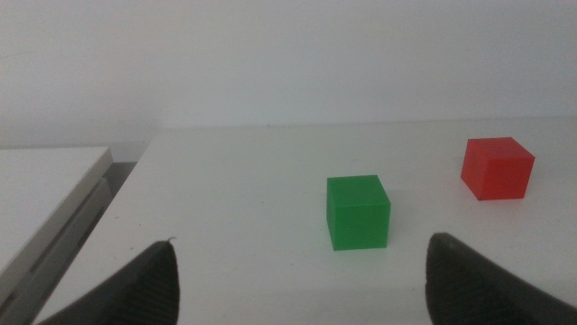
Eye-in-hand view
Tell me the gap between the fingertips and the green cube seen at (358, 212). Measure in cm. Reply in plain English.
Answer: Distance from the claw tips to the green cube seen at (358, 212) is estimated at 24.6cm.
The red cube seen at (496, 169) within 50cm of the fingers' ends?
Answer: yes
